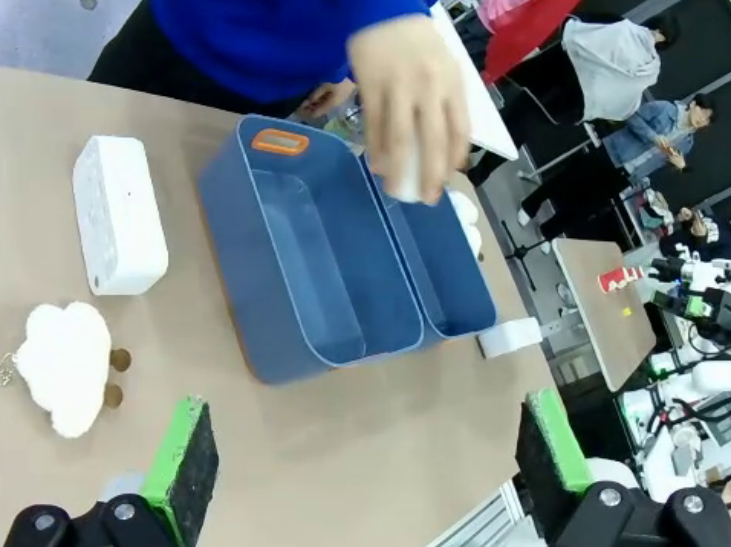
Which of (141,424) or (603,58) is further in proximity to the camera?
(603,58)

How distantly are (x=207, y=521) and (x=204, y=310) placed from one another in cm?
20.4

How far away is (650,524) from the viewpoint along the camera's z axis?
3.59 inches

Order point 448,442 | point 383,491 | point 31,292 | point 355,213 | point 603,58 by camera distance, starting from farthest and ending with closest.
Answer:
point 603,58 → point 448,442 → point 355,213 → point 383,491 → point 31,292

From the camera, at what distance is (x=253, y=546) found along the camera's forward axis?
45.8 centimetres

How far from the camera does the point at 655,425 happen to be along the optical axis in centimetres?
180.5

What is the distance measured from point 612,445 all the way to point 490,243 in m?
1.160

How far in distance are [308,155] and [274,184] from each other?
0.056m

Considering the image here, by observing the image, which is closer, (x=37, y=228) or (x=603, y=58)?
(x=37, y=228)

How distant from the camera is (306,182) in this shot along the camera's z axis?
2.378 feet

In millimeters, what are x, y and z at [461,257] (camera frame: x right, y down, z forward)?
(145, -24, 836)

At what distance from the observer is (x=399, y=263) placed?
0.654 m

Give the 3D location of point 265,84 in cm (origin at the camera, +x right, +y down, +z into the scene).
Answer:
(-14.5, -27.3, 76.3)

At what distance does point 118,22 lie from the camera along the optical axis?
5.632 ft

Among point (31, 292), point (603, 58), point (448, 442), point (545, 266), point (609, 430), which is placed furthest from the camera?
point (545, 266)

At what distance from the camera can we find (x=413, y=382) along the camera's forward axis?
2.431 ft

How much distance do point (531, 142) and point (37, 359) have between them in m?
3.858

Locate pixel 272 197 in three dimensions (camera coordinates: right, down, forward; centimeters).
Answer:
(-11.4, -9.3, 67.0)

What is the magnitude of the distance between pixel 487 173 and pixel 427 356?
9.180 feet

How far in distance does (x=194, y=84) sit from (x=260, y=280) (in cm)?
39.7

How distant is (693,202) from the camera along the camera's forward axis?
3.683 m

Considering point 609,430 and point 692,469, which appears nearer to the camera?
point 609,430

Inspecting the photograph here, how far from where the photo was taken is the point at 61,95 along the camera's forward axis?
49.0 cm
